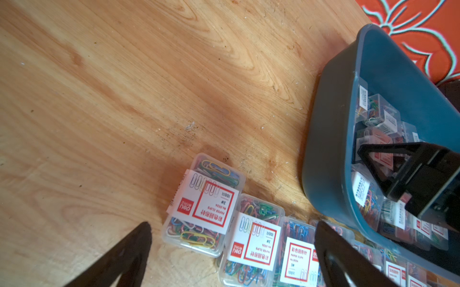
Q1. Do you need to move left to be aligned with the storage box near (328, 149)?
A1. No.

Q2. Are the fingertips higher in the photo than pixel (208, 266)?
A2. Yes.

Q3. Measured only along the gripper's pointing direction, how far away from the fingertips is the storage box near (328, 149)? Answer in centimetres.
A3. 8.5 centimetres.

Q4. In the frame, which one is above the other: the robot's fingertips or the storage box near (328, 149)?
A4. The storage box near (328, 149).

